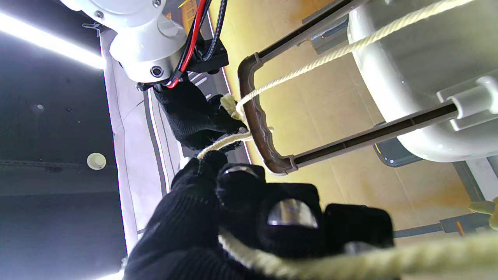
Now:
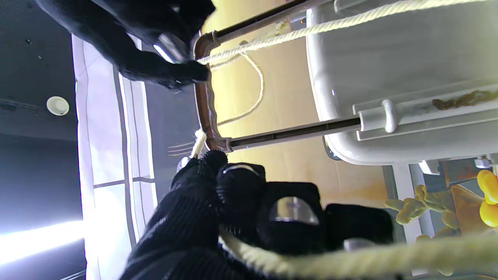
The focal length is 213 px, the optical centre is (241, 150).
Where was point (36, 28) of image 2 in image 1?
[75, 97]
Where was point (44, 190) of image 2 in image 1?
[89, 243]
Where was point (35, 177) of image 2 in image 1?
[81, 232]
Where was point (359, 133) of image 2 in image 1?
[455, 121]
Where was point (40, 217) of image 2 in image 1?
[87, 272]
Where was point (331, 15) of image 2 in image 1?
[381, 6]
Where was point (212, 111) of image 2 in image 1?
[265, 130]
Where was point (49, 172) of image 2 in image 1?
[93, 225]
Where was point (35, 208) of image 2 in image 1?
[82, 263]
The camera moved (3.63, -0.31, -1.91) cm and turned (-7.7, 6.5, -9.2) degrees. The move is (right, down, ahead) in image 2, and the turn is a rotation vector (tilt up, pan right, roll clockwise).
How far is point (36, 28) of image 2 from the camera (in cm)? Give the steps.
Same point in image 1: (75, 97)
Lens distortion: small
With the camera's turn undone = (75, 97) rotated by (7.7, -6.5, 9.2) degrees = (36, 25)
Parallax in y = 25 − 28 = -3 px, too small to triangulate
Estimated depth ≈ 162.7 cm
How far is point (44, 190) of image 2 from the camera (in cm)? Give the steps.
Same point in image 1: (89, 243)
Lens distortion: small
With the camera's turn undone = (89, 243) rotated by (7.7, -6.5, 9.2) degrees = (45, 190)
Parallax in x = 45 − 44 = 1 px, too small to triangulate
Estimated depth ≈ 157.7 cm
